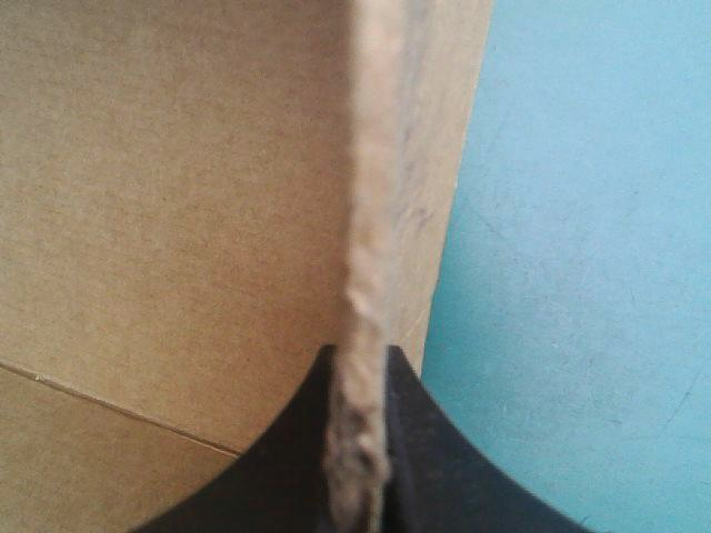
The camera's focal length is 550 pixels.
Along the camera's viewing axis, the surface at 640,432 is 29cm out.
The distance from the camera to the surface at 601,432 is 30cm.
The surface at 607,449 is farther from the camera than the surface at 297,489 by 23cm.
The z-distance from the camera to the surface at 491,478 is 7cm.
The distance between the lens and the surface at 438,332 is 31cm.
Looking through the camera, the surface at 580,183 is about 31cm away.
